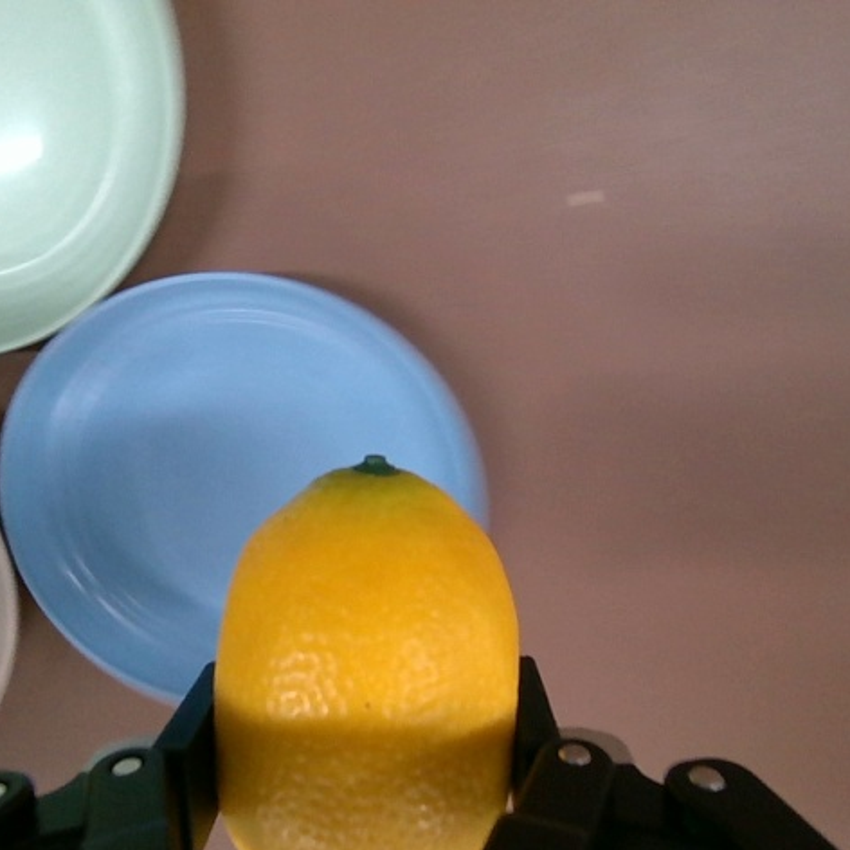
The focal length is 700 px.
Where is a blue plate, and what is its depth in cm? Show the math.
Position in the image: (177, 415)
Edges: (20, 569), (409, 346)
Apparent size = sqrt((409 - 20)**2 + (569 - 346)**2) = 448 px
Actual size ~ 18.6 cm
Depth = focal length * actual size / apparent size = 700 * 18.6 / 448 = 29.1 cm
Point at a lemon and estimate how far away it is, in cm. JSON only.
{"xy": [368, 661], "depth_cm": 11.0}
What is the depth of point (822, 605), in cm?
32.4
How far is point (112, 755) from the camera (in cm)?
11.4
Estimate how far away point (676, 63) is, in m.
0.257
